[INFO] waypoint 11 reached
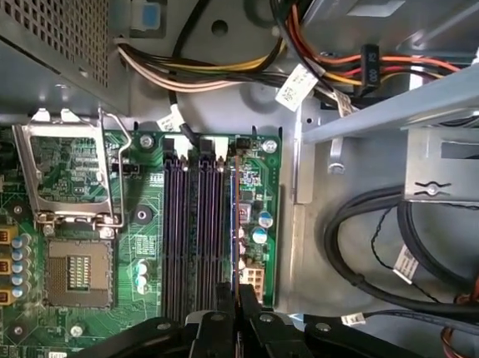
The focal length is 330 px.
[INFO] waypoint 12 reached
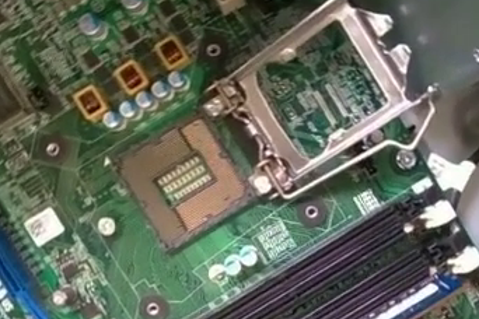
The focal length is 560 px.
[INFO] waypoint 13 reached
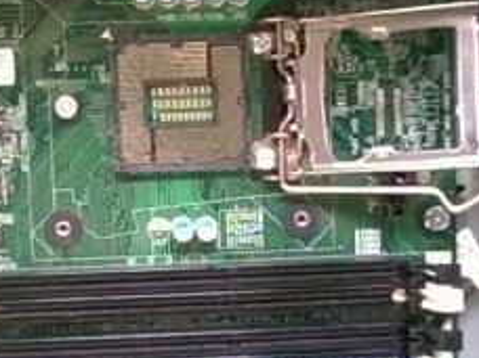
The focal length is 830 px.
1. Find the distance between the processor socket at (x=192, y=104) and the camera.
10.2 inches
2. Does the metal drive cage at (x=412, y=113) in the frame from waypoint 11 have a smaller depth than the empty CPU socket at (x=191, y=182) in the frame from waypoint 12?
yes
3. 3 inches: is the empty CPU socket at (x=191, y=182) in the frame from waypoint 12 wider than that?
no
